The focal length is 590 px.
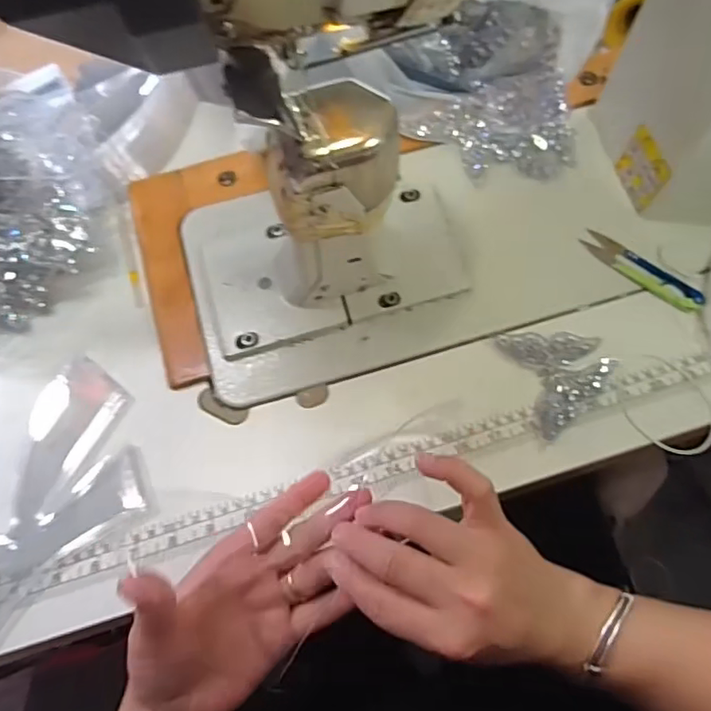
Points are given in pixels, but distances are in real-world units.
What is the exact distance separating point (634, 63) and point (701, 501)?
84.3 cm

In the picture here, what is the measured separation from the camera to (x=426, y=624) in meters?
0.292

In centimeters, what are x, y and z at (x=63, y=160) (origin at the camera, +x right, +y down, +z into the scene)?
(-24.7, -16.6, 50.5)

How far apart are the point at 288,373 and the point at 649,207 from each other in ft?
1.037

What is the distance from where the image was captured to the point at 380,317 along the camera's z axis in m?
0.458

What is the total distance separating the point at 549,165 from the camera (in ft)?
1.571

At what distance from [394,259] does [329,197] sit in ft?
0.496

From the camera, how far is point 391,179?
0.350m

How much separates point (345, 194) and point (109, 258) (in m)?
0.272

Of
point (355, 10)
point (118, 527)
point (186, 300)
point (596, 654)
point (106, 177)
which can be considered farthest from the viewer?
point (106, 177)

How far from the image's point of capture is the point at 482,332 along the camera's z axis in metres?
0.447

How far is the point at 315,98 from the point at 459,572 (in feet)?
0.840

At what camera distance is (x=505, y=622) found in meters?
0.295

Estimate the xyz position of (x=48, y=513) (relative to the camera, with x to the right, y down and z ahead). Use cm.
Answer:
(-21.1, 10.9, 42.1)

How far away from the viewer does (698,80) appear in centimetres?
36.3

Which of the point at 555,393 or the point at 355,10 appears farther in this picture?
the point at 555,393

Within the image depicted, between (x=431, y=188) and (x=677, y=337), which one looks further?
(x=431, y=188)

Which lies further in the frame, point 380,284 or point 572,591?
point 380,284

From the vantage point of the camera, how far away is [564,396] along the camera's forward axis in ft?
1.377

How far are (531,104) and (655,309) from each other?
0.204m

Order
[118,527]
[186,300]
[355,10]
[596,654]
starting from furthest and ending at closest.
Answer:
[186,300] > [118,527] > [596,654] > [355,10]

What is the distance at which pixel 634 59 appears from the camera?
0.418 m

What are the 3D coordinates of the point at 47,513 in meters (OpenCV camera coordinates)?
(-0.212, 0.108, 0.421)
